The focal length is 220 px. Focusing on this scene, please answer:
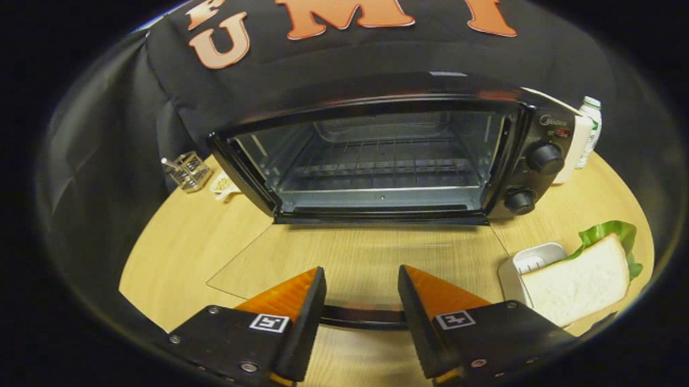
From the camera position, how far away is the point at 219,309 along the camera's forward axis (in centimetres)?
7.7

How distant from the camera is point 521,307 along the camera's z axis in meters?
0.062

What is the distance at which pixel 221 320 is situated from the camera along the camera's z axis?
6.8 centimetres

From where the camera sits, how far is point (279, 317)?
78mm

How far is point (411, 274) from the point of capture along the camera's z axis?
0.125 meters

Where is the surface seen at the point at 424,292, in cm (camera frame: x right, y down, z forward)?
(4.1, 6.0, 10.1)

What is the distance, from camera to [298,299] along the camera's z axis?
0.103 meters

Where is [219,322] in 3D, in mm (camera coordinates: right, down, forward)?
(-53, 61, 66)

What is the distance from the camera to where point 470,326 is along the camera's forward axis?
0.198ft

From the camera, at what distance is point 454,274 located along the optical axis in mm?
209

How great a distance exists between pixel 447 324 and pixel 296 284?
88mm

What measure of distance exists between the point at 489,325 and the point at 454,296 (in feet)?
0.115
